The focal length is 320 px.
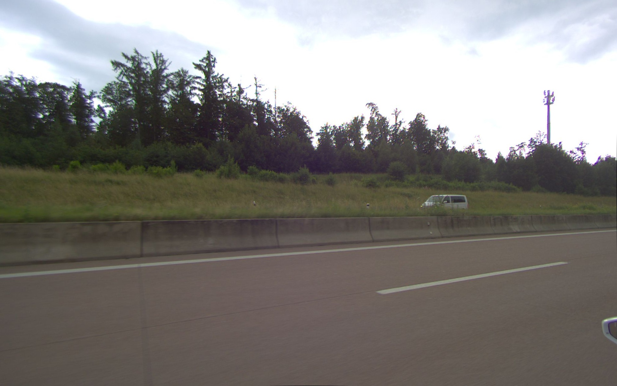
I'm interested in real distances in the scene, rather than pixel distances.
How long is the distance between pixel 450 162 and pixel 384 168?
18632 mm

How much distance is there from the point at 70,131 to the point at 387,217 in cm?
7040

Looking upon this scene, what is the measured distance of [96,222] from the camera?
7189mm

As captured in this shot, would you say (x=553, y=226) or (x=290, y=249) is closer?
(x=290, y=249)

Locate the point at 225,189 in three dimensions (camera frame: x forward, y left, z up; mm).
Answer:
(34689, 9393, 621)

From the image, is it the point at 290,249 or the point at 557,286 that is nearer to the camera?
the point at 557,286

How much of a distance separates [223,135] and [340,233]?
204ft

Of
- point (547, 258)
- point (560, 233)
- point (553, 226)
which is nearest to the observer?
point (547, 258)

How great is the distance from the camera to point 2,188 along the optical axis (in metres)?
24.6

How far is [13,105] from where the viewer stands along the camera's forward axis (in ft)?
227

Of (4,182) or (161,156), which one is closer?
(4,182)

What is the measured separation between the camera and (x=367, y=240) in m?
10.6

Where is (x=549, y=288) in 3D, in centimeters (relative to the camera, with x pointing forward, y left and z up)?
(533, -401, -151)

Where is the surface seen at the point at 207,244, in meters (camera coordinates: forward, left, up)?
(8.21, 2.68, -1.22)

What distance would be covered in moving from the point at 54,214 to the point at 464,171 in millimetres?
81640

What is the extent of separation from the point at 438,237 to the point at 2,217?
12.3m

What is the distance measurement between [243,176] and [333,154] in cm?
2939

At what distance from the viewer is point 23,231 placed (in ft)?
21.5

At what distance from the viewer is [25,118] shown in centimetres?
7341

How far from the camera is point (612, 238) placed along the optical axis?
41.3ft

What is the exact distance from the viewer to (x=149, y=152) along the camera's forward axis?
54746 millimetres

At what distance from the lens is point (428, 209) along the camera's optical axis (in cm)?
1295

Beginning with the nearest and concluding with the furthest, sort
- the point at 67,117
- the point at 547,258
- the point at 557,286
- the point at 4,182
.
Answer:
1. the point at 557,286
2. the point at 547,258
3. the point at 4,182
4. the point at 67,117
